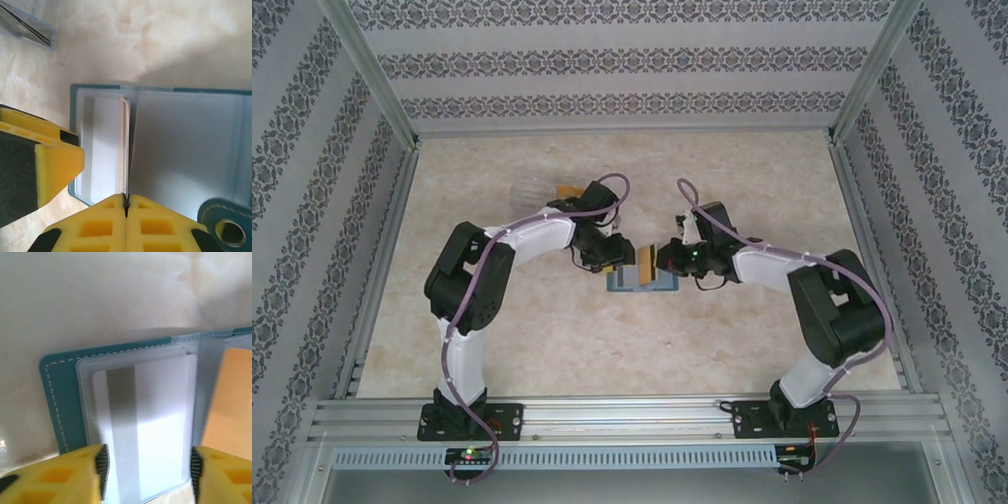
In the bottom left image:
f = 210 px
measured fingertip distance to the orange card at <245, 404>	54 mm
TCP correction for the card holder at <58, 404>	left 38 mm, up 26 mm
